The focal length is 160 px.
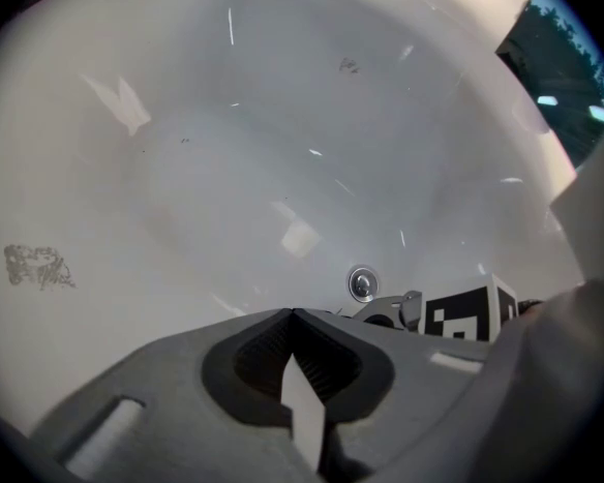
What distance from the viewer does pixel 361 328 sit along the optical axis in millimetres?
76

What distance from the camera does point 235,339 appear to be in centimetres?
6.2

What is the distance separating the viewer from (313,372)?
83 mm

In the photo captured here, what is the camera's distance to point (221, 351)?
0.172ft

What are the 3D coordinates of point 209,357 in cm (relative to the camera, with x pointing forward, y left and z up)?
(4.7, 3.5, -4.6)

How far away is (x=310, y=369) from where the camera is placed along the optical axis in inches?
3.39

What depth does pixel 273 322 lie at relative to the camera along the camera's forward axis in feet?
0.274

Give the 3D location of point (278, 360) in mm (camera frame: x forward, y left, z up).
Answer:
(88, 14, -78)

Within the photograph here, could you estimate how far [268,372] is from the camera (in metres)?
0.075

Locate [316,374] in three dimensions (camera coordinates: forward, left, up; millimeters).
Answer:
(79, -10, -82)

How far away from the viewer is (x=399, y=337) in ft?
0.198

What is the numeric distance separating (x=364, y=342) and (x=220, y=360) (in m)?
0.061

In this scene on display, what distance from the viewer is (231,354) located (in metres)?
0.052
